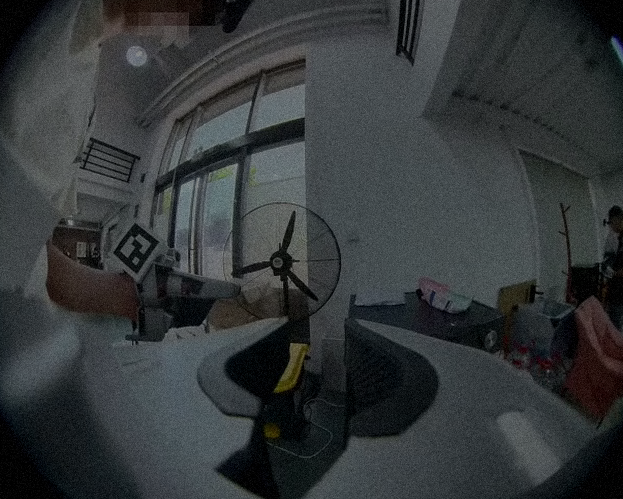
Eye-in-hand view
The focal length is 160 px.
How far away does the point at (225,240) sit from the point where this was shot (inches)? 72.0
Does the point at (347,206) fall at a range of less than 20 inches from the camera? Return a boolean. False
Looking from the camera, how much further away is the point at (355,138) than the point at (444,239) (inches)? 7.2
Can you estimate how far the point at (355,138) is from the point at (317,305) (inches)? 53.0
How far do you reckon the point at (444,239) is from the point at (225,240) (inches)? 88.6
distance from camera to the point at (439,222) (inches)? 37.7
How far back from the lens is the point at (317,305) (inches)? 37.0
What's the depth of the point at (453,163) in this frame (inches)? 35.9
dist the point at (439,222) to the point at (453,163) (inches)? 22.0
